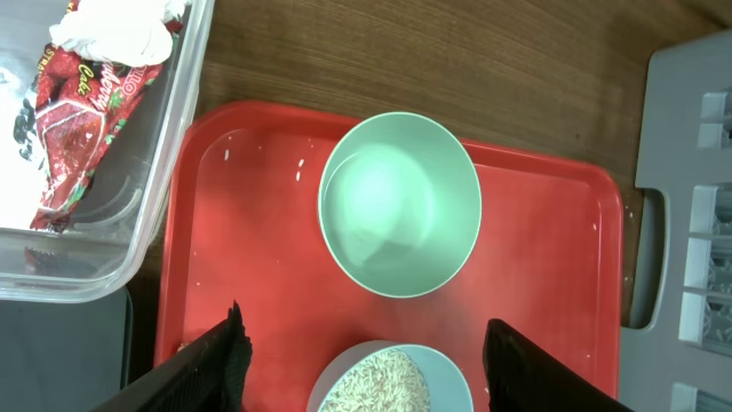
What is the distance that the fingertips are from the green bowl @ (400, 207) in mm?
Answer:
201 millimeters.
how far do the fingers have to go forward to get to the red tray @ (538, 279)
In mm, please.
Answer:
211 millimeters.
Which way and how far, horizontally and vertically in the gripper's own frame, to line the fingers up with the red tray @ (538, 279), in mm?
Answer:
Right 161 millimeters; down 141 millimeters.
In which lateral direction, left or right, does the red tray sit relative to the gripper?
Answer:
Right.
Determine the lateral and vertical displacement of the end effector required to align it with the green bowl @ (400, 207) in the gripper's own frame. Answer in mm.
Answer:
Right 27 millimeters; down 56 millimeters.
